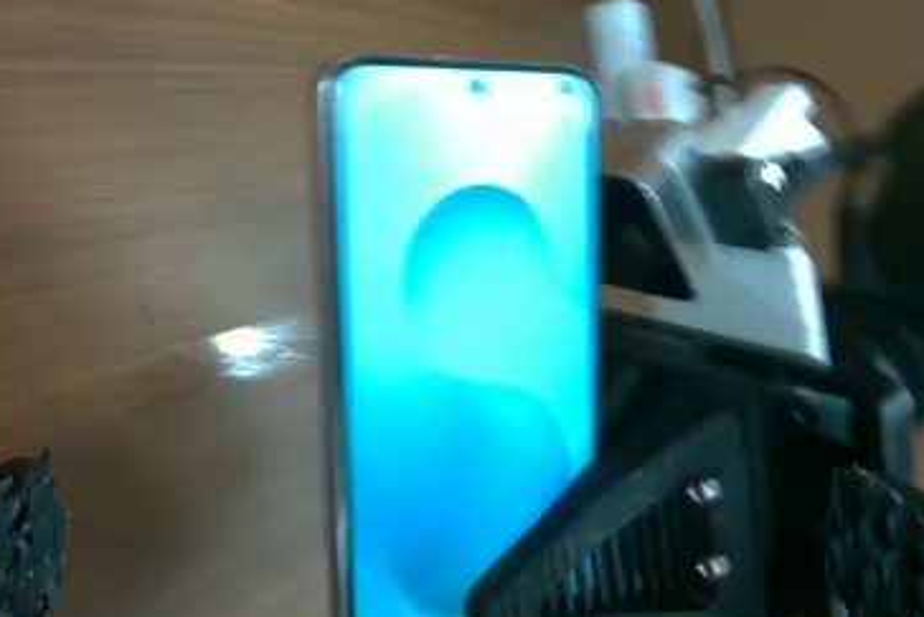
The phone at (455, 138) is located three inches from the end effector's fingertips.
